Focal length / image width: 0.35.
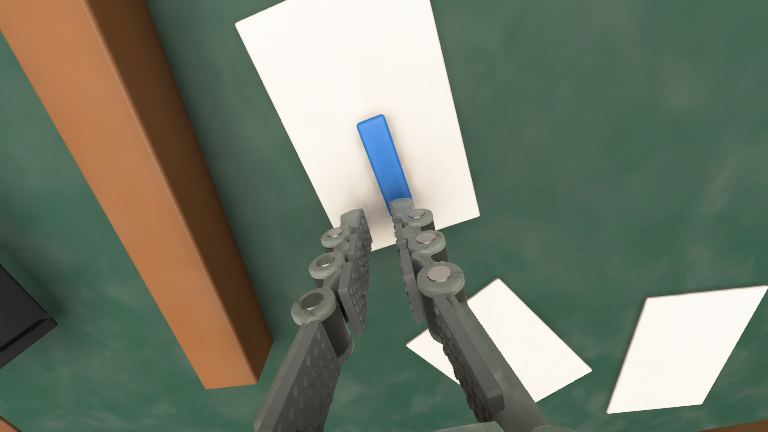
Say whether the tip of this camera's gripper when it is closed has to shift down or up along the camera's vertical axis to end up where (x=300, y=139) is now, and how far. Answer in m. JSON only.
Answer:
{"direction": "up", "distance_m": 0.053}

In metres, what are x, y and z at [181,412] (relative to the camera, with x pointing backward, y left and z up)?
(-0.254, 0.180, -0.174)

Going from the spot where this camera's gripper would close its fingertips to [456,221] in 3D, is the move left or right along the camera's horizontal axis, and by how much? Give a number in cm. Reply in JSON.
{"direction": "right", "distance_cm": 4.7}

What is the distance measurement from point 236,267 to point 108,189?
0.07 meters

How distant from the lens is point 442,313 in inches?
3.05

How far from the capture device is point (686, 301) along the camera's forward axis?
216mm

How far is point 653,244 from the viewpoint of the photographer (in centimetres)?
19.7

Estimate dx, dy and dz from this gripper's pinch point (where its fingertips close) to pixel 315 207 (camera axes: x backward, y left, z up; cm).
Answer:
(-2.8, 4.1, 1.6)

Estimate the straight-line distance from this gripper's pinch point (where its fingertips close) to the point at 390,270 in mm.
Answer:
56

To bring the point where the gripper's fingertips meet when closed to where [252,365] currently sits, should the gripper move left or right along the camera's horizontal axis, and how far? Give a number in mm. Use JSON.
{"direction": "left", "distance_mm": 84}

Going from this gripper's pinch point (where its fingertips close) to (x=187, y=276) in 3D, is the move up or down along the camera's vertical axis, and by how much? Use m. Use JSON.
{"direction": "down", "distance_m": 0.021}

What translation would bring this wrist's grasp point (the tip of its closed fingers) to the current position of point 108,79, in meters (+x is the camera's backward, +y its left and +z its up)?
(0.037, 0.107, 0.065)

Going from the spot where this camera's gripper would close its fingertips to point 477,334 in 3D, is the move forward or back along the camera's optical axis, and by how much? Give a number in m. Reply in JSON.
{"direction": "back", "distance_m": 0.080}

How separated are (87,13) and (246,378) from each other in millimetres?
198

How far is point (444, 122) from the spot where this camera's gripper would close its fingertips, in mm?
71

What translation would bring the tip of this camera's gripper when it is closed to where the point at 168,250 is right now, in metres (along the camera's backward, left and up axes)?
(0.004, 0.108, -0.007)

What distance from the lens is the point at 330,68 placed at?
0.469 ft

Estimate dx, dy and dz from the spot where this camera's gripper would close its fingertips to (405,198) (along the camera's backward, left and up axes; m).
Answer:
(-0.009, -0.013, 0.021)

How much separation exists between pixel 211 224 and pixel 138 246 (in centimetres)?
3.3

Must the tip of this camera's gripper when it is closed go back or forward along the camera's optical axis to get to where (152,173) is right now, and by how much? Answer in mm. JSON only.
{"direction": "back", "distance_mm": 21}
